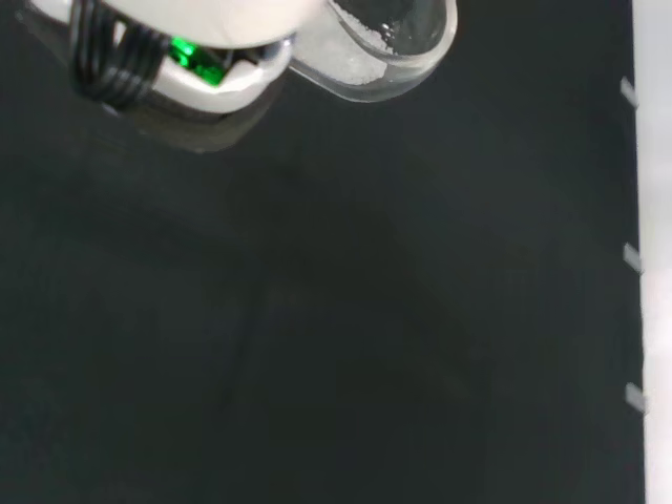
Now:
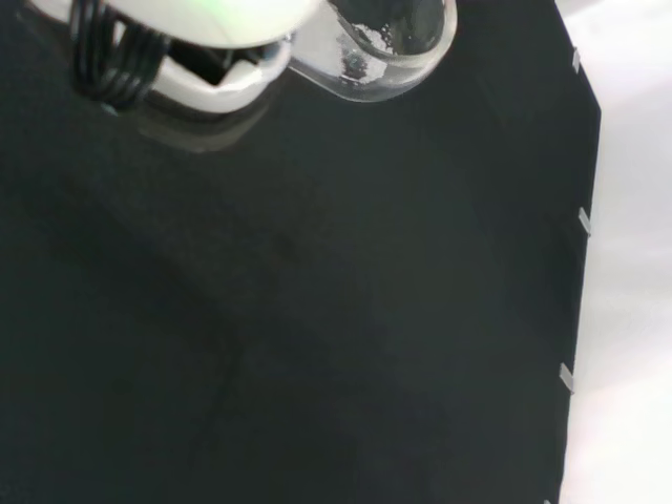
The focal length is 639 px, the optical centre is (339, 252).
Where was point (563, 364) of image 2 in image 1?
[626, 245]
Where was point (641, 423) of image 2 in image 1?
out of view
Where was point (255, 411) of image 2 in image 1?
[290, 345]
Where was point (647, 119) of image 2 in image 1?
out of view
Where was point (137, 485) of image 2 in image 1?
[181, 433]
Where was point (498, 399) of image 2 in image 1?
[556, 293]
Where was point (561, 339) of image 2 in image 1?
[620, 220]
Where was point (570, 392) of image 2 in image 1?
[639, 272]
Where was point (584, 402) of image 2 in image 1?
[655, 280]
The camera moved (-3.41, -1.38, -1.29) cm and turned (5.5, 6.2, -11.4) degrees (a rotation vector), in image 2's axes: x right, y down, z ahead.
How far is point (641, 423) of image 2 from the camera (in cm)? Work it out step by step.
Match in image 1: out of view, so can't triangulate
Depth by eye: about 71.3 cm
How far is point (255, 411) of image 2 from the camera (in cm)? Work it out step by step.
Match in image 1: (290, 345)
Lens distortion: small
With the camera's turn undone = (290, 345) rotated by (-5.5, -6.2, 11.4) degrees = (194, 391)
Disparity in x = 194 - 255 = -61 px
Pixels from centre = 194 - 339 = -145 px
Depth = (focal length * move right - pixels from centre * move ahead) / disparity = (639 * (-3.41) - (-145) * (-1.29)) / (-61) = (-2178.99 - 187.05) / (-61) = -2366.04 / (-61) = 38.8 cm
